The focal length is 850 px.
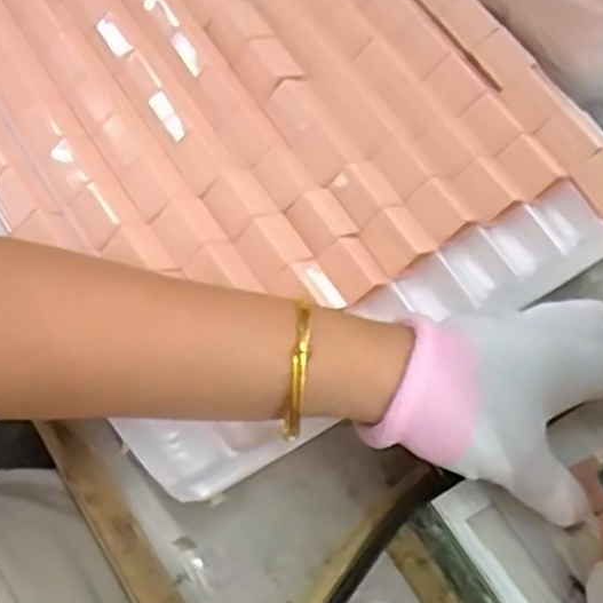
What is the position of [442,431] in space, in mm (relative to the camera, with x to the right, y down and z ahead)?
(53, 50, 335)

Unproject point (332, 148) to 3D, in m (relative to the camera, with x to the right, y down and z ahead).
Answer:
(0.016, -0.081, 0.457)

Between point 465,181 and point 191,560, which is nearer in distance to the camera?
point 191,560

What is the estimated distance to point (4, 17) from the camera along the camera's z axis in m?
0.452

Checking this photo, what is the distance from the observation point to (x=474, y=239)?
1.516 ft

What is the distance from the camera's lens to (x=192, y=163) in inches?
17.41

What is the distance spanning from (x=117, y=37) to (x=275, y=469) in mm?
249

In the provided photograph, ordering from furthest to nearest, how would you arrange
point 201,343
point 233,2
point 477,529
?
point 233,2 → point 477,529 → point 201,343

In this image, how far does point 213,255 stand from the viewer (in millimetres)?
417

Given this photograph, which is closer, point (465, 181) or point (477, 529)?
point (477, 529)

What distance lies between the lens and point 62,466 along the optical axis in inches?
15.52

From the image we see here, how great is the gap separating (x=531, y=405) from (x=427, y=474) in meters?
0.080

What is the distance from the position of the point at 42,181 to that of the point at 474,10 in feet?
0.862

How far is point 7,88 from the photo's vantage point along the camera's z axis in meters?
0.442

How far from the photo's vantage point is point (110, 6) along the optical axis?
477 millimetres

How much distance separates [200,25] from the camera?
484 mm

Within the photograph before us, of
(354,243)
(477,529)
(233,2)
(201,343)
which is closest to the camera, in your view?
(201,343)

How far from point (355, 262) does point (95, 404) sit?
15.9 cm

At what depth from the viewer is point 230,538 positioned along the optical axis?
16.45 inches

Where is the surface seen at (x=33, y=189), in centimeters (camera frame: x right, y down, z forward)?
(-13.8, -5.8, 42.7)

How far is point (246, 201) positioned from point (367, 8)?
149 millimetres

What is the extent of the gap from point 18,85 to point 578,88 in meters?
0.325

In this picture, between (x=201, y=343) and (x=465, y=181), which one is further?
(x=465, y=181)
